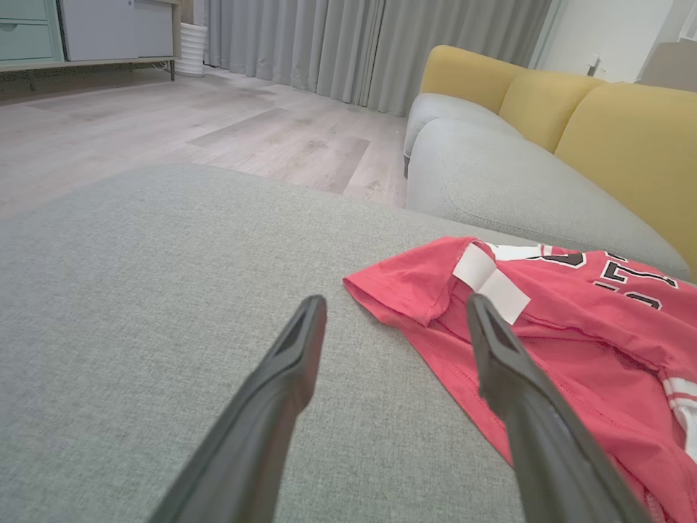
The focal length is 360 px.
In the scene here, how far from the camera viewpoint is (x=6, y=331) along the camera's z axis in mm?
218

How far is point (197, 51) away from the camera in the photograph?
2.980 m

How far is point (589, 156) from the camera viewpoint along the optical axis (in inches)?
48.45

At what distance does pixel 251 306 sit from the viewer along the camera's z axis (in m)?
0.256

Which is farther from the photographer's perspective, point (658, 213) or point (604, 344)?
point (658, 213)

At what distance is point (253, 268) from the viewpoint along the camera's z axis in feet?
0.965

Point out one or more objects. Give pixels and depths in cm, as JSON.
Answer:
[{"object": "garment", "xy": [583, 327], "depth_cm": 22.2}]

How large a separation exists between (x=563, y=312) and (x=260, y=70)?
13.381 feet

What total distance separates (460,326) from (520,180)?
65.3 centimetres

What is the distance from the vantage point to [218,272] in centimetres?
28.4

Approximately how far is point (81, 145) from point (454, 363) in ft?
5.568

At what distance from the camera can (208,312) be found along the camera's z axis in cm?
24.7

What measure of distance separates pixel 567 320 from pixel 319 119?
2680mm

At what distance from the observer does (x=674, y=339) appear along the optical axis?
0.730 feet

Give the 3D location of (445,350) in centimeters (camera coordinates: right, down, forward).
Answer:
(6.6, 6.1, 23.2)

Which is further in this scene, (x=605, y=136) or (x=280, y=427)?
(x=605, y=136)

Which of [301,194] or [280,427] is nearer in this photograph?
[280,427]

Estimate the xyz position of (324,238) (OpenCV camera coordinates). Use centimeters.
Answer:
(-2.2, -2.2, 35.0)
